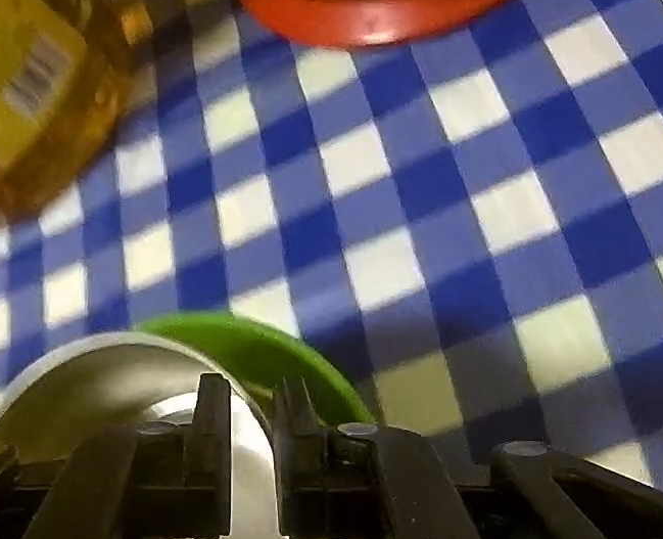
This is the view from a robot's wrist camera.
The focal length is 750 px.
* **lens-to-steel bowl at (x=97, y=395) distance:** 20.1 cm
* **the green bowl at (x=301, y=354) observed depth:** 18.5 cm
* **the surface at (x=662, y=120) to the green bowl at (x=301, y=354) straight line:** 17.3 cm
* **distance camera to the surface at (x=3, y=243):** 40.9 cm
* **depth of the surface at (x=655, y=237):** 25.3 cm
* **the surface at (x=622, y=449) depth:** 23.0 cm
